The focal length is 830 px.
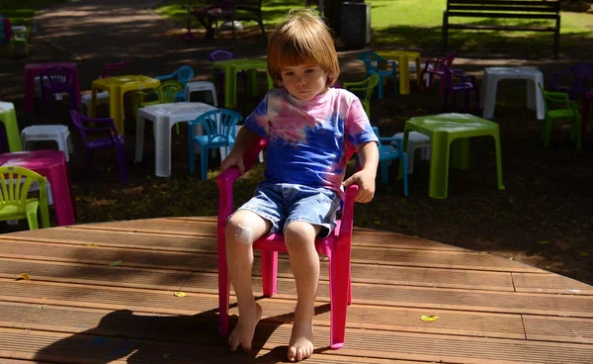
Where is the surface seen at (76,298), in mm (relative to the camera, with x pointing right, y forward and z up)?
(-965, 3643, -510)

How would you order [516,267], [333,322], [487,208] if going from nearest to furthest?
1. [333,322]
2. [516,267]
3. [487,208]

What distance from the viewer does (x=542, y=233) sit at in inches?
257

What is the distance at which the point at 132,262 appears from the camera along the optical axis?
402 cm

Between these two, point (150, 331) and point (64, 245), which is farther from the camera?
point (64, 245)

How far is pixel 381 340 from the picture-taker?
3225 millimetres

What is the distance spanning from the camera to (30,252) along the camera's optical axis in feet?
13.7

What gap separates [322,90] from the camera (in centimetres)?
339

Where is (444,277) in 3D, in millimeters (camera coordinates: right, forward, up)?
(689, 3869, -445)

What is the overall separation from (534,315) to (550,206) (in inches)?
155

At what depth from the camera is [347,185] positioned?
3.11 m

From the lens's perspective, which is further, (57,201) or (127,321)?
(57,201)

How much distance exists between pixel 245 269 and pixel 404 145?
5158 mm

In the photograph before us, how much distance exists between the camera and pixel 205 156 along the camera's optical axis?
8062 mm

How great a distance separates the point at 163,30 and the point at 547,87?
10900 mm

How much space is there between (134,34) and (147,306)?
652 inches

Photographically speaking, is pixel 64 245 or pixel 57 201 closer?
pixel 64 245

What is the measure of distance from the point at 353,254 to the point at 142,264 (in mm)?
1039

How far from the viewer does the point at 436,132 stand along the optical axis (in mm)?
7430

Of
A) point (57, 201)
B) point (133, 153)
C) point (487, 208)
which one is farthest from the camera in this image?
point (133, 153)

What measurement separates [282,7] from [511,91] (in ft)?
45.0

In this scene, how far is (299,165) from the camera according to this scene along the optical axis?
3.31m

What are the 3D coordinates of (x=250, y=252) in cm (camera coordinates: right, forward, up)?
(-17, 306, -26)
